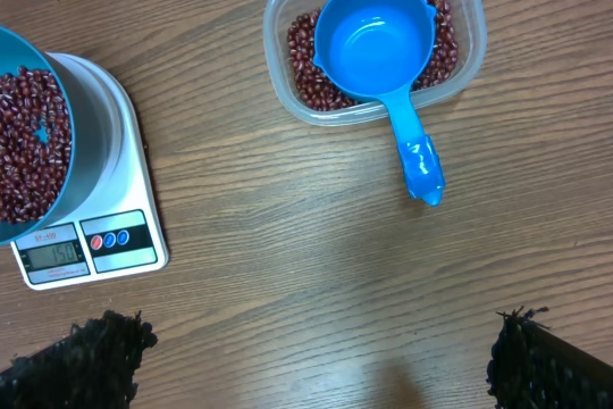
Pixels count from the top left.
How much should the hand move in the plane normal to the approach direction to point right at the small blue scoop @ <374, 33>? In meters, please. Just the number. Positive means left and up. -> [-0.042, 0.073]
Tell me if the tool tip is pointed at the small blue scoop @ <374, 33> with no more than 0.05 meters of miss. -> no
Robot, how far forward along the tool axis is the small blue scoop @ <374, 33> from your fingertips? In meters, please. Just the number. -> 0.269
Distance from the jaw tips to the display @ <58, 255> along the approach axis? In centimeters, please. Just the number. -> 23.5
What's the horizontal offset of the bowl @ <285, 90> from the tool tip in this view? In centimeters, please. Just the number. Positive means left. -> 2.9
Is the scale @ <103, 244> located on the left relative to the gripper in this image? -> yes
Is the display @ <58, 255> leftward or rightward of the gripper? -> left
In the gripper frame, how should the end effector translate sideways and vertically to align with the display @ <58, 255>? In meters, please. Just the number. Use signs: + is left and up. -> [0.263, -0.127]
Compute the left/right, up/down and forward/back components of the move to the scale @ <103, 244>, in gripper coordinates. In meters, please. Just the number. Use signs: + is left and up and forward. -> [0.214, -0.115, 0.235]
